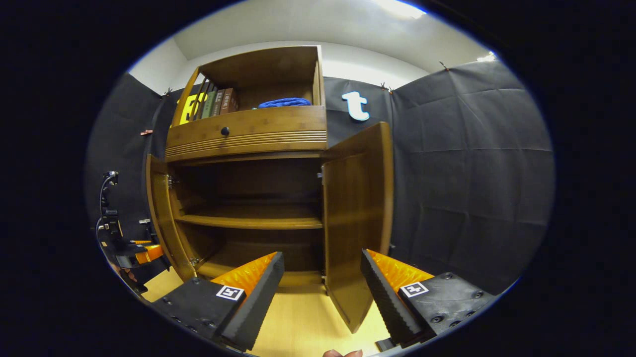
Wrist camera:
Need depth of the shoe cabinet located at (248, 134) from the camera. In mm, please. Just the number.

388

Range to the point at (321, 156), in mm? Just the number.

424

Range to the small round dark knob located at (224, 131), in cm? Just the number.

36.0

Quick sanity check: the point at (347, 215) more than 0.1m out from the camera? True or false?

true

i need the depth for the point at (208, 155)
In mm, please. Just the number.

376

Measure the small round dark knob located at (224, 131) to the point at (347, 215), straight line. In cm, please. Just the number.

39.3

